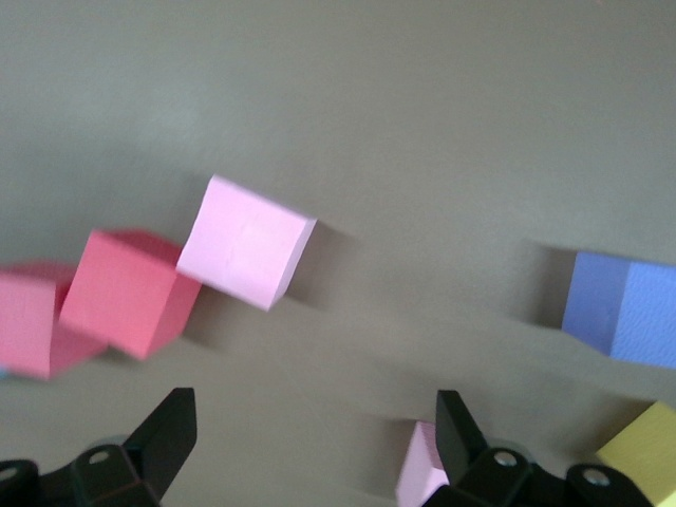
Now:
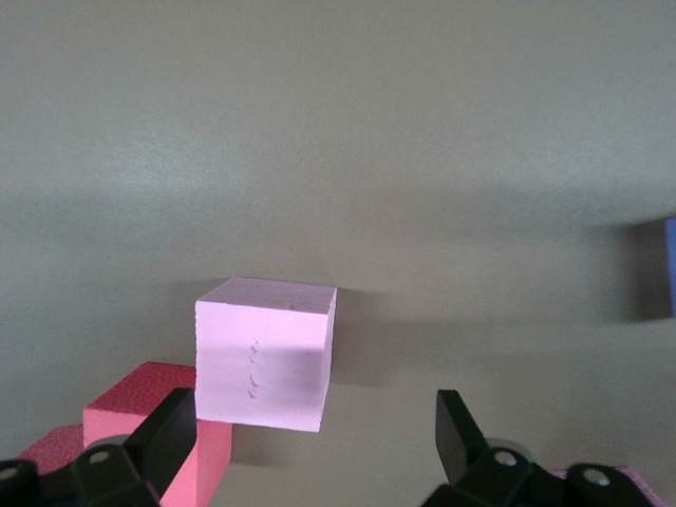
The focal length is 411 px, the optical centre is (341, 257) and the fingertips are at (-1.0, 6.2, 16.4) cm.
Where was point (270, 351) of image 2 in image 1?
[253, 235]
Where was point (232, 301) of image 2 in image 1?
[238, 187]
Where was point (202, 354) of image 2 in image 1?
[201, 218]
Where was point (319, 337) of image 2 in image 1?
[293, 237]
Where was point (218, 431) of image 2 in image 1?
[188, 288]
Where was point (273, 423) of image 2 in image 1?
[234, 289]
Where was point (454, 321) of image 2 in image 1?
[398, 277]
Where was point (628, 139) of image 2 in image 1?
[570, 183]
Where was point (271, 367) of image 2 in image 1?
[250, 247]
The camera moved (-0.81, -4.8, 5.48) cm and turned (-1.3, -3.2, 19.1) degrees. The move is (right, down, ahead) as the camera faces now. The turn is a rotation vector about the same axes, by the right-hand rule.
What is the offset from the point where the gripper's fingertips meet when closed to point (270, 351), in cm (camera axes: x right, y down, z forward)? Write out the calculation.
In image 1: (253, 235)
Lens distortion: small
With the camera's turn undone = (253, 235) rotated by (1.3, 3.2, -19.1) degrees = (272, 252)
Parallax in y = 252 − 351 = -99 px
Pixels from centre = 252 − 257 = -5 px
Depth = (focal length × move down − pixels from centre × move ahead) ÷ parallax = (411 × (-4.8) − (-5) × 5.48) ÷ (-99) = (-1972.8 − (-27.4)) ÷ (-99) = -1945.4 ÷ (-99) = 19.7 cm
Right of the camera = (x − centre x) × depth ÷ focal length = (270 − 341) × 19.7 ÷ 411 = -3.4 cm
Down from the camera = (y − centre y) × depth ÷ focal length = (351 − 257) × 19.7 ÷ 411 = 4.5 cm
Offset = (right, down, depth) − fingertips = (-3.4, 4.5, 19.7) − (-1.0, 6.2, 16.4) = (-2.4, -1.7, 3.3) cm
Between the fingers? no
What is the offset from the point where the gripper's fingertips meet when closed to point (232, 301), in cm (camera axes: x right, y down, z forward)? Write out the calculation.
In image 1: (238, 187)
Lens distortion: small
With the camera's turn undone = (238, 187) rotated by (1.3, 3.2, -19.1) degrees = (243, 212)
Parallax in y = 212 − 301 = -89 px
Pixels from centre = 212 − 257 = -45 px
Depth = (focal length × move down − pixels from centre × move ahead) ÷ parallax = (411 × (-4.8) − (-45) × 5.48) ÷ (-89) = (-1972.8 − (-246.6)) ÷ (-89) = -1726.2 ÷ (-89) = 19.4 cm
Right of the camera = (x − centre x) × depth ÷ focal length = (232 − 341) × 19.4 ÷ 411 = -5.1 cm
Down from the camera = (y − centre y) × depth ÷ focal length = (301 − 257) × 19.4 ÷ 411 = 2.1 cm
Offset = (right, down, depth) − fingertips = (-5.1, 2.1, 19.4) − (-1.0, 6.2, 16.4) = (-4.1, -4.1, 3.0) cm
Between the fingers? no
